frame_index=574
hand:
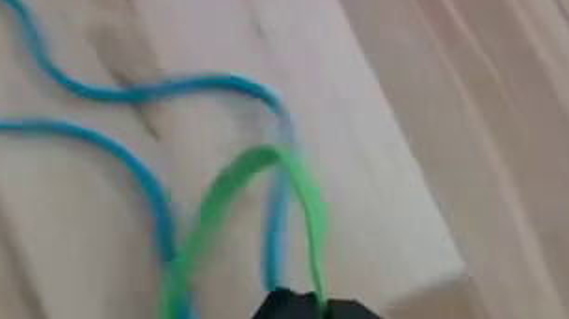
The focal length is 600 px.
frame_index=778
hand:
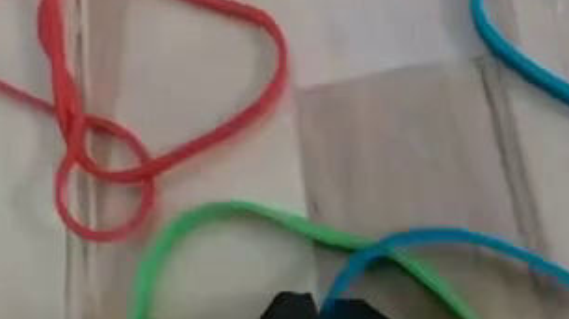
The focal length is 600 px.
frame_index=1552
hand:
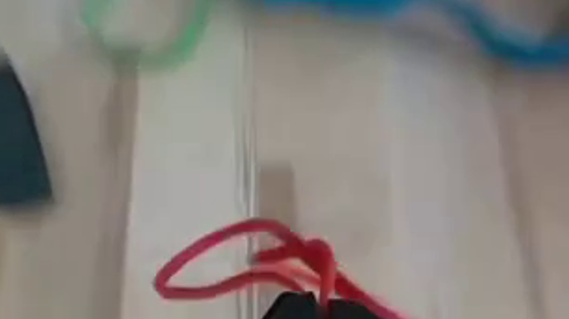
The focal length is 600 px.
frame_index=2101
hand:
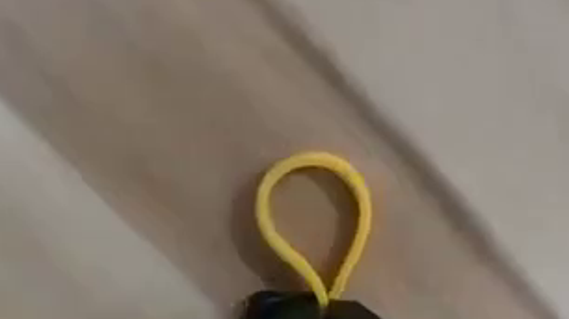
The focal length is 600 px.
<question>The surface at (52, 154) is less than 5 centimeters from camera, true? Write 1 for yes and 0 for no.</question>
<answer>0</answer>
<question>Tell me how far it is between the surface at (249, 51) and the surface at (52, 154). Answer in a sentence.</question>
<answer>Measured in 3D, the distance from the surface at (249, 51) to the surface at (52, 154) is 3.4 centimeters.</answer>
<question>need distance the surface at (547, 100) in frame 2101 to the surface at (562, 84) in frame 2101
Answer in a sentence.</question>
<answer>In the real scene, the surface at (547, 100) in frame 2101 and the surface at (562, 84) in frame 2101 are separated by 0.3 centimeters, point to point.</answer>
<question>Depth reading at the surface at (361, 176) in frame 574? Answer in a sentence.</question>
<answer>Measured from the camera, the surface at (361, 176) in frame 574 is 13.3 centimeters away.</answer>
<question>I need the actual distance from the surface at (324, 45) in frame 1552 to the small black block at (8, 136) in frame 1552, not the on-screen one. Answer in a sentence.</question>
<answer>Measured point to point, the surface at (324, 45) in frame 1552 and the small black block at (8, 136) in frame 1552 are 11.4 centimeters apart.</answer>
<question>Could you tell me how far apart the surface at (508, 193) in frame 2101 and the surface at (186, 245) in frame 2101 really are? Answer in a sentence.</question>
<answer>The actual distance between the surface at (508, 193) in frame 2101 and the surface at (186, 245) in frame 2101 is close to 5.2 centimeters.</answer>
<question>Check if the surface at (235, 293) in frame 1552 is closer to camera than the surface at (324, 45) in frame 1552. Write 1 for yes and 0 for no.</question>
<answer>1</answer>
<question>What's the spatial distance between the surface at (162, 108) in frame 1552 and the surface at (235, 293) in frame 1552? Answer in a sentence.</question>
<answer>The real-world distance between the surface at (162, 108) in frame 1552 and the surface at (235, 293) in frame 1552 is approximately 7.4 centimeters.</answer>
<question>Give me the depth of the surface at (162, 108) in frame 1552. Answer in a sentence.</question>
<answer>The z-distance from the camera to the surface at (162, 108) in frame 1552 is 21.8 centimeters.</answer>
